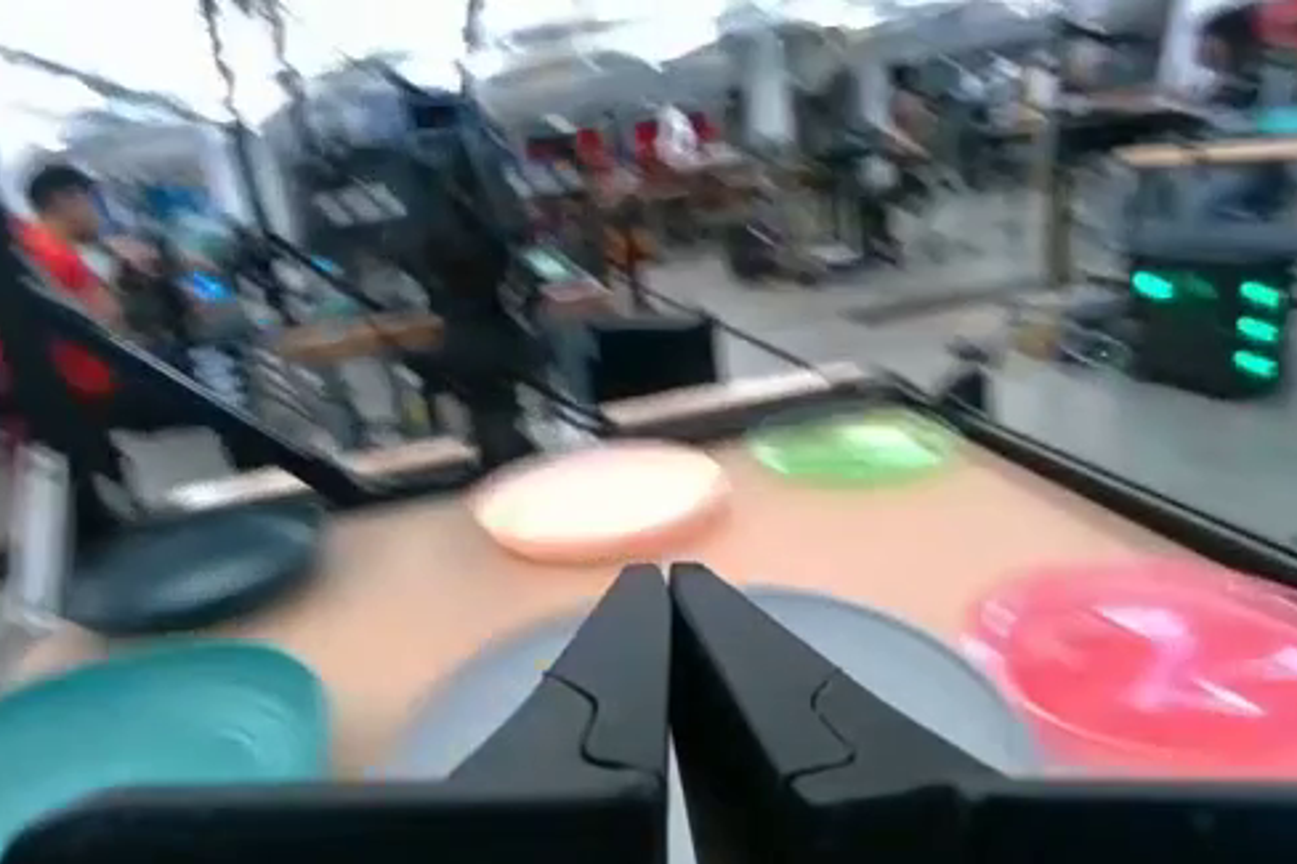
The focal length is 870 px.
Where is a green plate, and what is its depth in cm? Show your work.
Pixel: (851, 447)
Opposite edges: (756, 455), (953, 443)
Size in the image = √((953 - 756)² + (455 - 443)²) = 197 px
Real size ≈ 15.1 cm
Depth = focal length × real size / size in the image = 870 × 15.1 / 197 = 66.7 cm
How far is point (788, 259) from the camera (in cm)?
463.3
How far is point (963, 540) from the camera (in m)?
0.526
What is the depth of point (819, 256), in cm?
464.3
